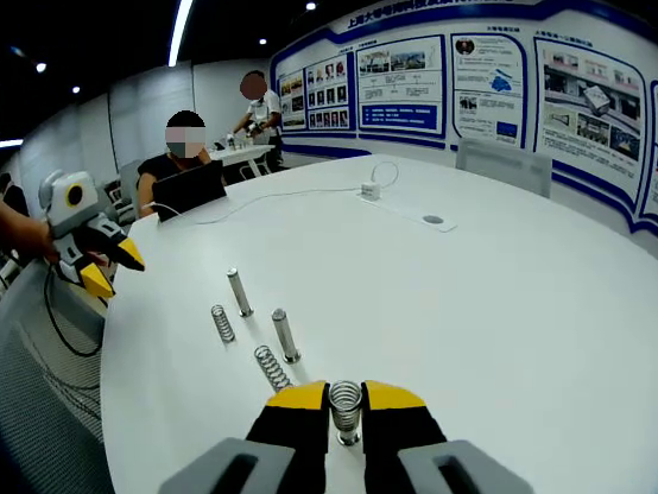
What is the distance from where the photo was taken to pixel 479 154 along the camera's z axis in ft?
2.83

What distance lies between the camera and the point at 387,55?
80.18 inches

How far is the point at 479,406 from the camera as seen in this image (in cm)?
14.4

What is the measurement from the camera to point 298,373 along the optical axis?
19.8cm

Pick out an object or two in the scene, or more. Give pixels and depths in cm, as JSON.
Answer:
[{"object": "small coiled steel spring", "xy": [343, 407], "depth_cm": 9.7}]

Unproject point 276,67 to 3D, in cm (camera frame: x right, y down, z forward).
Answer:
(-106.4, -343.9, 380.0)

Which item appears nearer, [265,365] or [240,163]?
[265,365]

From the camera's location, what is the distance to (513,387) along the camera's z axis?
149mm

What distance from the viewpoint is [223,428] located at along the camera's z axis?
0.15 metres

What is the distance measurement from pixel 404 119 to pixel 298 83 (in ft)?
7.20

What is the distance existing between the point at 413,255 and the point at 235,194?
60.4cm

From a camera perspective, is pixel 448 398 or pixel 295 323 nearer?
pixel 448 398

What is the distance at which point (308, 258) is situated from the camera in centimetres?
36.7

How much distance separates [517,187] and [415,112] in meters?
1.73

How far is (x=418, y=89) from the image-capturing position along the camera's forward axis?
1.97m

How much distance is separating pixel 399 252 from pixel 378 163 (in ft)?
2.45

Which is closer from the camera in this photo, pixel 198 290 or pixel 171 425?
pixel 171 425

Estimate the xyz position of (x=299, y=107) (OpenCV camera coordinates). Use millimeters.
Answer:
(-512, -2309, 3668)
